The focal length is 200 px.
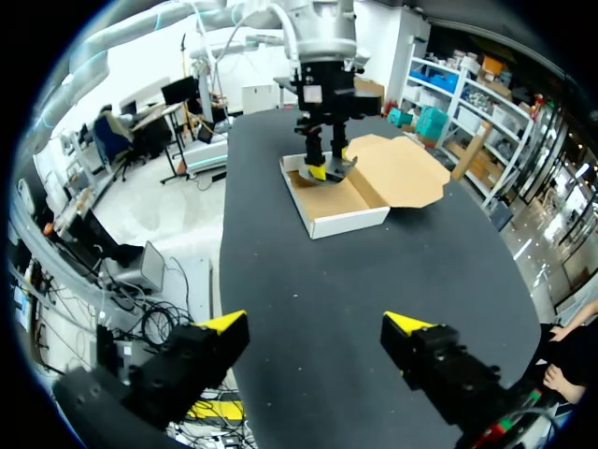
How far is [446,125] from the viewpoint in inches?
78.32

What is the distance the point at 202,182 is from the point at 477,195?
3.349m

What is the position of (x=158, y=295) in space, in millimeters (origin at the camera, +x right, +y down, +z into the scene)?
(-877, 313, 826)

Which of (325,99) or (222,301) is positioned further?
(222,301)

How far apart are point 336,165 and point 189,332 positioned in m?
0.324

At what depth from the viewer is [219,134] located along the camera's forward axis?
154.7 cm

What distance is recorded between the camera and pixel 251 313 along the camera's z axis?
0.787 feet

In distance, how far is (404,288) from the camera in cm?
27.6

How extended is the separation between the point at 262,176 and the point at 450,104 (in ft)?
9.996

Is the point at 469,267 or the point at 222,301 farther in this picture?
the point at 469,267

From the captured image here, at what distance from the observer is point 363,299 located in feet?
0.864

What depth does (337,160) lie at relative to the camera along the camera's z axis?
13.04 inches

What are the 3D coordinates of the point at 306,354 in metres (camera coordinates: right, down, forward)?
(-0.007, 0.143, 0.214)

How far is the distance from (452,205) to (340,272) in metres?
0.388

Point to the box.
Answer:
(338,209)

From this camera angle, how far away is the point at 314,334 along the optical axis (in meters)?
0.231

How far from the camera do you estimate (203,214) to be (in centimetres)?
134.7

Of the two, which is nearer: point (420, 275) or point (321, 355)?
point (321, 355)
